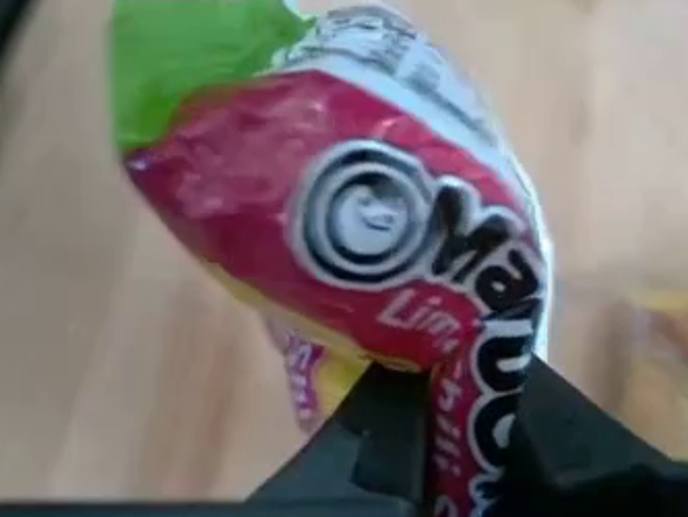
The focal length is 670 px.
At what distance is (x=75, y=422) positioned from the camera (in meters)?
0.18

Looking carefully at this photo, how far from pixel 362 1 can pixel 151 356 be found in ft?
0.55

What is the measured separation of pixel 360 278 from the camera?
7.5 centimetres

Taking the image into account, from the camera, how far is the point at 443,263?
0.07m

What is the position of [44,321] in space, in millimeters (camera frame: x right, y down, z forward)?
(-83, 17, 187)

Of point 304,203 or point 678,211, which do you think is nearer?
point 304,203

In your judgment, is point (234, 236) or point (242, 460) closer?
point (234, 236)

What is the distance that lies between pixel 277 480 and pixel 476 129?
46 millimetres

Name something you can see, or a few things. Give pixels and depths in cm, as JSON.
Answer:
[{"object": "crinkly green-and-pink packet", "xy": [366, 224], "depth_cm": 7.4}]

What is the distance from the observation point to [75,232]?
0.644 ft

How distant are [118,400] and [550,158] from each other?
0.21 meters

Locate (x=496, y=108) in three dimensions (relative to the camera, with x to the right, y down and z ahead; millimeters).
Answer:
(68, -67, 296)

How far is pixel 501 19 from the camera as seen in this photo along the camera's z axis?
0.31 m

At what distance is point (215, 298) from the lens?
0.21m

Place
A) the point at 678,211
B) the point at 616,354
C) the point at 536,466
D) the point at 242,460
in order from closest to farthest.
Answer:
the point at 536,466 → the point at 242,460 → the point at 616,354 → the point at 678,211

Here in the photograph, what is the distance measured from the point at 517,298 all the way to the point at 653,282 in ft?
0.93

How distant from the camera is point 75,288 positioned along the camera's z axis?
193 millimetres

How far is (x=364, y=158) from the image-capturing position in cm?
7.3
